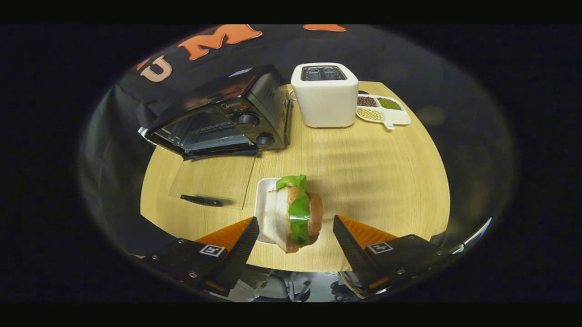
[request] Is the camera more than 200 mm away from the surface at (322,140)?
[reply] Yes.
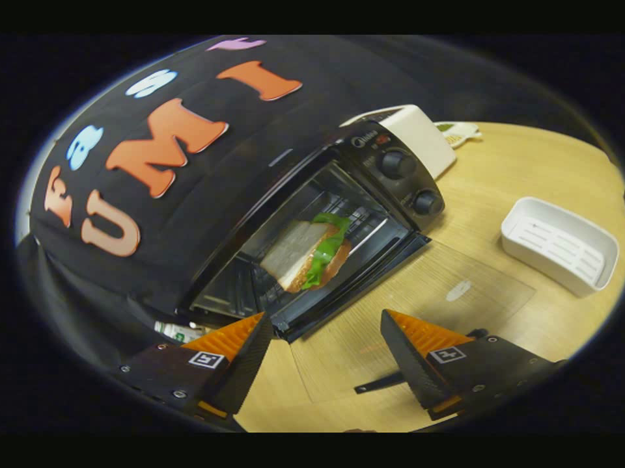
[request] Is the camera more than 200 mm away from the white box-shaped appliance near (423,133)?
[reply] Yes.
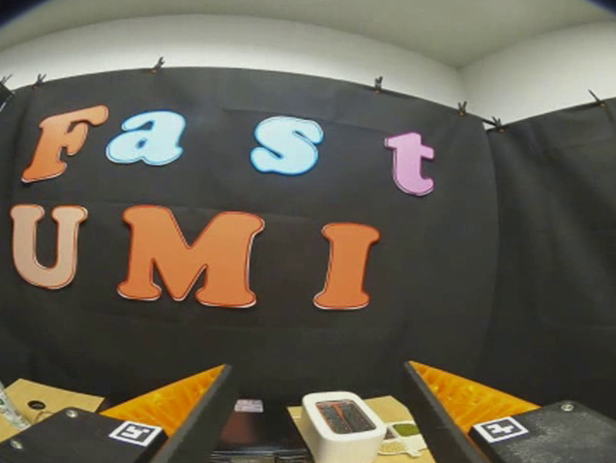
[request] Is the camera more than 700 mm away from the toaster oven near (263,452)?
[reply] No.
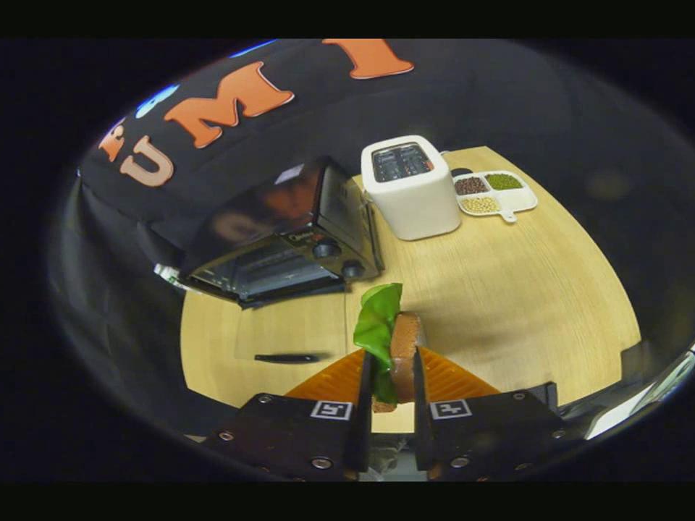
[request] Is the camera more than 300 mm away from the sandwich near (403,346)?
[reply] No.
